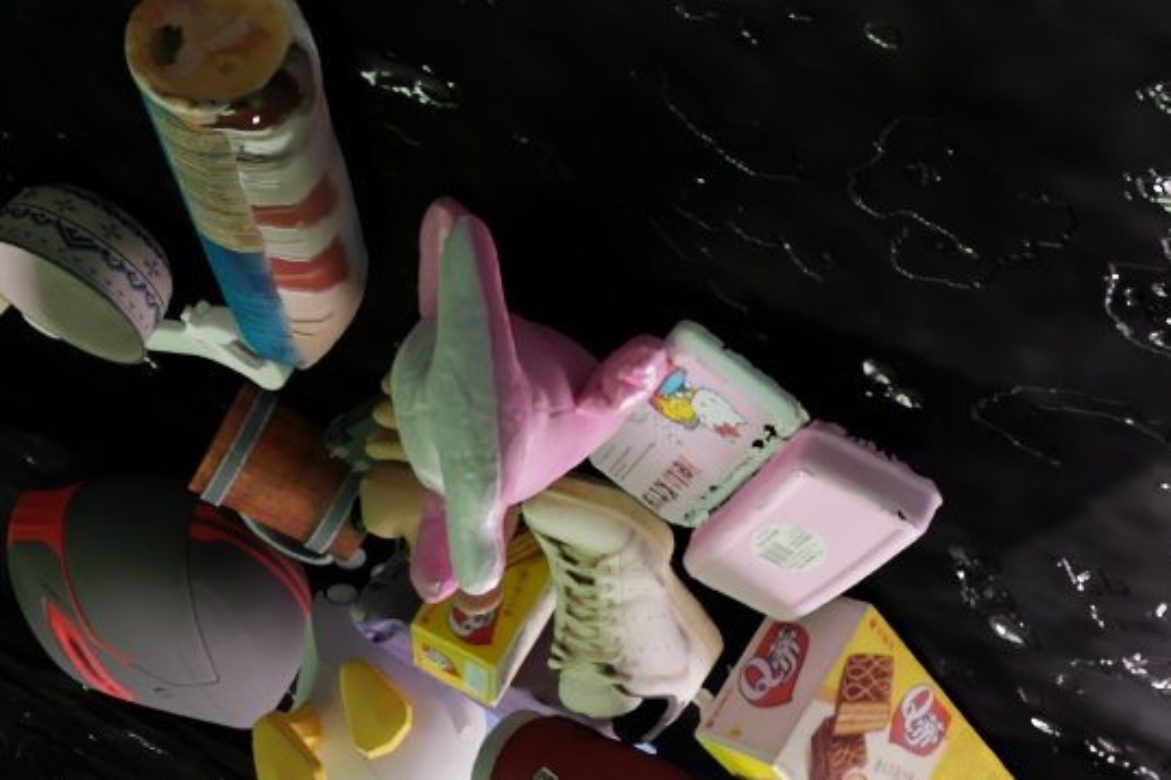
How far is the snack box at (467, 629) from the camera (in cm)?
124.6
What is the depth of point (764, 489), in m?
0.971
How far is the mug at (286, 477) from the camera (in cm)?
129.3
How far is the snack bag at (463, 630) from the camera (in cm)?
132.3
